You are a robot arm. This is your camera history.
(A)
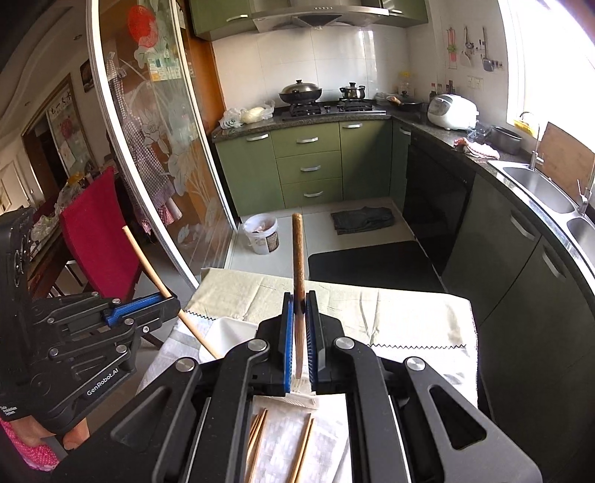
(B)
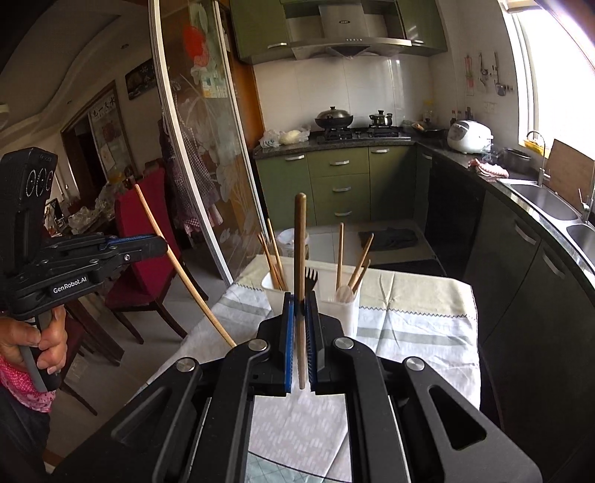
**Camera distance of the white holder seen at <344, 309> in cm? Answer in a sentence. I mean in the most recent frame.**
I'd estimate 28.8 cm.

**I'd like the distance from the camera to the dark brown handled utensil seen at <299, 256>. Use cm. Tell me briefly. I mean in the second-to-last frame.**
13.7 cm.

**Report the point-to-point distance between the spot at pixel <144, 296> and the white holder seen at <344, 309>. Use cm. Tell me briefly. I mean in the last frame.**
About 113.8 cm apart.

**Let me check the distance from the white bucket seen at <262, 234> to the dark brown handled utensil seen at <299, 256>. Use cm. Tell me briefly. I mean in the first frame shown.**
Roughly 138.4 cm in a straight line.

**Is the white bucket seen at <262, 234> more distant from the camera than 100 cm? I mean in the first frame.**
Yes.

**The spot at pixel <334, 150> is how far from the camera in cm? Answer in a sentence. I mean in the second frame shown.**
I'd say 158.2 cm.

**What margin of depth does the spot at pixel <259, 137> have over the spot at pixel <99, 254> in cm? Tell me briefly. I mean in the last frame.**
Around 180.9 cm, I think.

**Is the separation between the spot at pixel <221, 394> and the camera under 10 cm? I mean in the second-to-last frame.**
Yes.

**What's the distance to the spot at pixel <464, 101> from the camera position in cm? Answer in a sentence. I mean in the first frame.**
The camera is 86.2 cm from the spot at pixel <464, 101>.

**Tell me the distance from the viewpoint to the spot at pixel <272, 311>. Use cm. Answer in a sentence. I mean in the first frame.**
The camera is 43.5 cm from the spot at pixel <272, 311>.

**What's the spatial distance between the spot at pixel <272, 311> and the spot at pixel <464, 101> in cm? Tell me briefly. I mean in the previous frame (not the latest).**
Roughly 148.1 cm in a straight line.

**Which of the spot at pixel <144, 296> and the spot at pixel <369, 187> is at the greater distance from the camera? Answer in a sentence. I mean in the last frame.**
That would be the spot at pixel <369, 187>.

